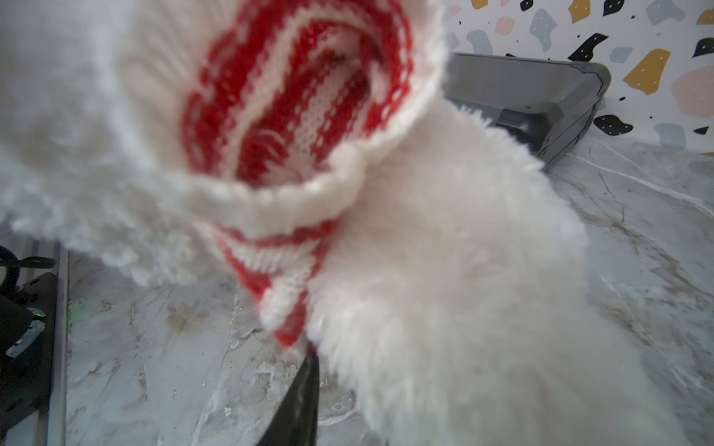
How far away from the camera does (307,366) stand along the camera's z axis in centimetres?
8.1

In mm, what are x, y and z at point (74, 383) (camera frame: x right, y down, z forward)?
(-263, 146, 239)

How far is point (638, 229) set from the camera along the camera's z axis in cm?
26.8

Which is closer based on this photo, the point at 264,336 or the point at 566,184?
the point at 264,336

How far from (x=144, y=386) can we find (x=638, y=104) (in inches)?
28.32

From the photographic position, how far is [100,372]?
0.242 metres

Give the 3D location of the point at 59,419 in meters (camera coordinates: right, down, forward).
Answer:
(-0.254, 0.163, 0.218)

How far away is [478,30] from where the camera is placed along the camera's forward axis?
0.489 metres

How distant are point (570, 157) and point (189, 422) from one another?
1.770ft

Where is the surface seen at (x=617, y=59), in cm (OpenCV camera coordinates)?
(40.3, -22.9, 38.1)

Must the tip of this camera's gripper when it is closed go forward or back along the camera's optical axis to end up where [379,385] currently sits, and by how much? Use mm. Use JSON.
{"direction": "back", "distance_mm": 35}

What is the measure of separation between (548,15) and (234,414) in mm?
656

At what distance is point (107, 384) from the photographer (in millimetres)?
233

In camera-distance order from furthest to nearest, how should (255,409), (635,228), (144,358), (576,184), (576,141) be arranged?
1. (576,141)
2. (576,184)
3. (635,228)
4. (144,358)
5. (255,409)

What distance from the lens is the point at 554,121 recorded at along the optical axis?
0.269 metres

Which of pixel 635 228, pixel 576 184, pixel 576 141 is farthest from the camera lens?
pixel 576 141

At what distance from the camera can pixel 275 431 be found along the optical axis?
6.0cm

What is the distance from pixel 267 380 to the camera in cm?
21.6

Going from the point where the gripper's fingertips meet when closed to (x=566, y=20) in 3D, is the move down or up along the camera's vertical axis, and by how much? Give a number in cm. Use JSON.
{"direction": "up", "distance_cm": 34.8}

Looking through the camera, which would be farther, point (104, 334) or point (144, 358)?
point (104, 334)

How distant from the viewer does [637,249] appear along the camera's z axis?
25.1 centimetres

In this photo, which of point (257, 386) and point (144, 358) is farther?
point (144, 358)

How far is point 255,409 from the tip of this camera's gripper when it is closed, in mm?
161

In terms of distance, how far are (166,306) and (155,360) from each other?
0.193 ft

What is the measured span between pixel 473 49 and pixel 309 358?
0.625 metres

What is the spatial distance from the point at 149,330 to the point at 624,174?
23.66 inches

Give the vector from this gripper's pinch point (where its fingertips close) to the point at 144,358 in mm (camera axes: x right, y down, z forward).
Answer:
(-202, 76, 152)
